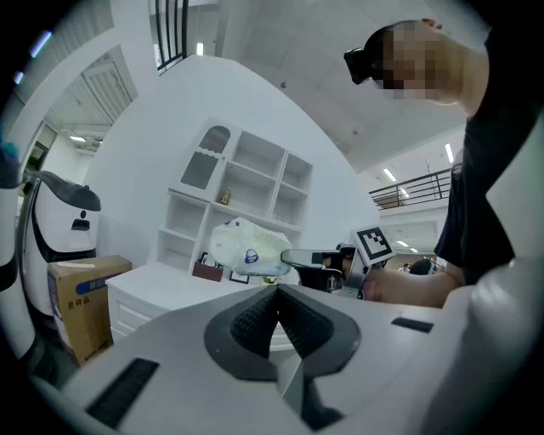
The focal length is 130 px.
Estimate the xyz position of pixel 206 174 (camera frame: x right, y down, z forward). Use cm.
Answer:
(-44.5, -29.5, 76.3)

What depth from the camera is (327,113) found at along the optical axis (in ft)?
11.084

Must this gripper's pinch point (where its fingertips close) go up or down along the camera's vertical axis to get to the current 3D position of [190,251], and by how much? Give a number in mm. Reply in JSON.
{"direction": "down", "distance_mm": 198}

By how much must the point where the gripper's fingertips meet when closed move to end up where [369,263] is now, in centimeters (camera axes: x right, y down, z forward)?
(13.4, 1.3, 5.0)

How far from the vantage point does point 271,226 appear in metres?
1.043

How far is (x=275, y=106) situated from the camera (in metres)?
1.343

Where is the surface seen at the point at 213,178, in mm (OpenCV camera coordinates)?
(-394, -266, 777)

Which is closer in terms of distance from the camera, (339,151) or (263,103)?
(263,103)

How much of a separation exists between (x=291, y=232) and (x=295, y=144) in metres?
1.035

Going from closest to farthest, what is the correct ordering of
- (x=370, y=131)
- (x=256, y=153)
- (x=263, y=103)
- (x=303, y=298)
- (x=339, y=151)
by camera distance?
(x=303, y=298)
(x=256, y=153)
(x=263, y=103)
(x=339, y=151)
(x=370, y=131)

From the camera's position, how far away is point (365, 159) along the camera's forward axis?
173.43 inches

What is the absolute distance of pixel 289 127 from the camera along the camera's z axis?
1.359 m

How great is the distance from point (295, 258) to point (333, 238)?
134.0cm

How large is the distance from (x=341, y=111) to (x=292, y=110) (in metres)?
3.374

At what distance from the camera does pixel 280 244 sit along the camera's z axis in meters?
0.232

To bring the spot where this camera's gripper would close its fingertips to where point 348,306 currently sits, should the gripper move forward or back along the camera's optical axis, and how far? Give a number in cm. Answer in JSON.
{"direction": "back", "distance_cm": 4.6}

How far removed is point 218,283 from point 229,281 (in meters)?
0.108

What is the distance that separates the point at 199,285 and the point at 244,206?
0.687 metres

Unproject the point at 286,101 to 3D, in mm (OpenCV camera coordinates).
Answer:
(172, -1657, 1423)

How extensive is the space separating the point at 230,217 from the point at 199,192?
1.194ft

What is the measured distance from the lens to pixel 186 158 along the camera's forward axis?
0.724 m

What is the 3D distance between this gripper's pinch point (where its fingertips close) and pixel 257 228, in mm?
116

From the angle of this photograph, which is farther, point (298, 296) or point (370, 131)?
point (370, 131)

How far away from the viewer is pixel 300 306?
0.076 metres

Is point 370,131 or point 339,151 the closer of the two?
point 339,151

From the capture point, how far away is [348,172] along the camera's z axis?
163.8cm

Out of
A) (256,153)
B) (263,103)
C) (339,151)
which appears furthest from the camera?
(339,151)
